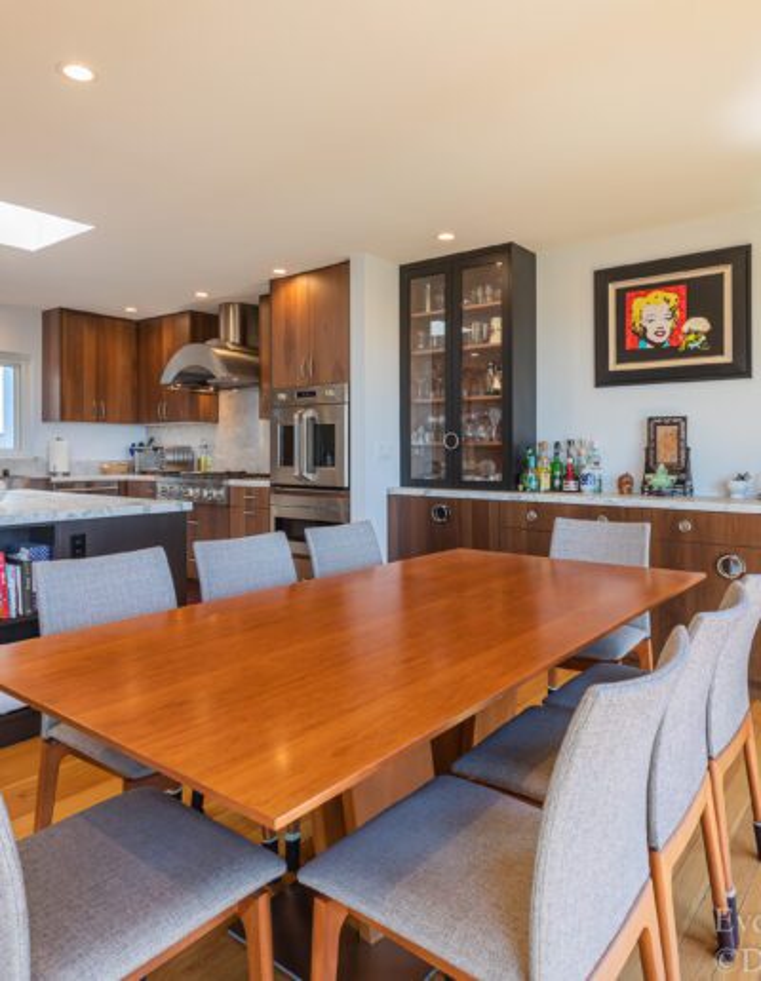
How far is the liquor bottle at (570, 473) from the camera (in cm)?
403.1
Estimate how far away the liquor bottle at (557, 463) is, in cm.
409.4
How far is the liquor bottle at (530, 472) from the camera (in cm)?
408.2
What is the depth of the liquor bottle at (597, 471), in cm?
411.3
